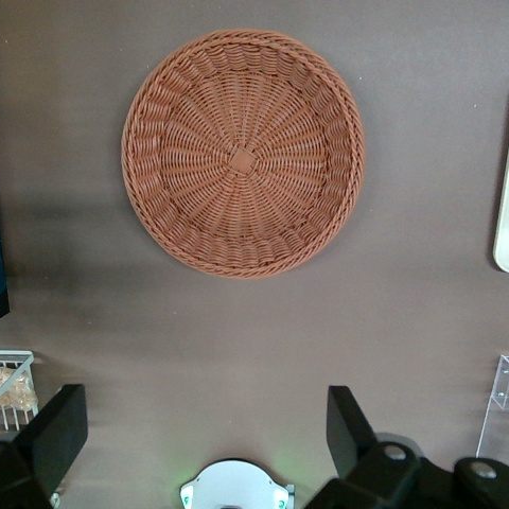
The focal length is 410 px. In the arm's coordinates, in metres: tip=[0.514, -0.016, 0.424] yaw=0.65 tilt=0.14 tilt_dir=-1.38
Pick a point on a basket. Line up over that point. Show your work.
Basket: at (243, 140)
Spot straight below the gripper: (247, 213)
Error right in the image ~ -0.005 m
Error up in the image ~ 0.094 m
Image right, in the arm's axes = (cos(yaw), sin(yaw)) = (cos(0.65), sin(0.65)) = (0.796, 0.605)
Image up, in the arm's axes = (-sin(yaw), cos(yaw)) = (-0.605, 0.796)
Move = error right * image right + error up * image up = -0.005 * (0.796, 0.605) + 0.094 * (-0.605, 0.796) = (-0.061, 0.072) m
New position = tip + move = (0.514, -0.016) + (-0.061, 0.072) = (0.453, 0.056) m
Distance to move = sqrt((-0.061)**2 + 0.072**2) = 0.094 m
Lined up before moving (within 0.02 m)? 0.094 >= 0.02, so no
